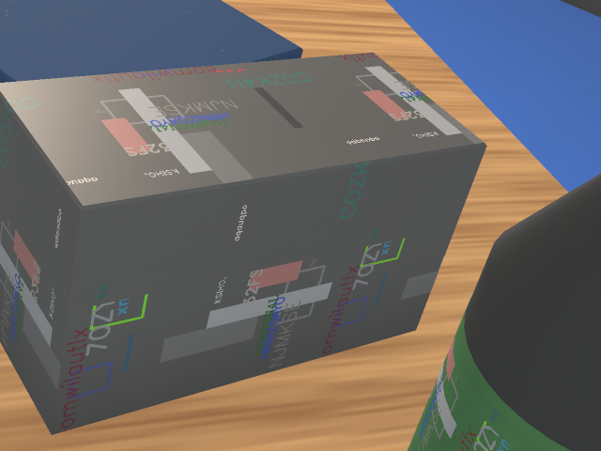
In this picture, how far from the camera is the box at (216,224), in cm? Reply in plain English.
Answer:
Relative to the camera, the box at (216,224) sits at a depth of 26.8 cm.
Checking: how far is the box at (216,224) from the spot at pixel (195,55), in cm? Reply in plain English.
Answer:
The 3D distance between the box at (216,224) and the spot at pixel (195,55) comes to 13.1 cm.
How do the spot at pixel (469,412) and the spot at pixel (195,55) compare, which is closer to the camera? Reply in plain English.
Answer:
Of the two, the spot at pixel (469,412) and the spot at pixel (195,55), the one nearest the camera is the spot at pixel (469,412).
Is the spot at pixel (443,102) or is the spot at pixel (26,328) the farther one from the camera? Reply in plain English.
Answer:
Between the spot at pixel (26,328) and the spot at pixel (443,102), the one that lies farther from the camera is the spot at pixel (443,102).
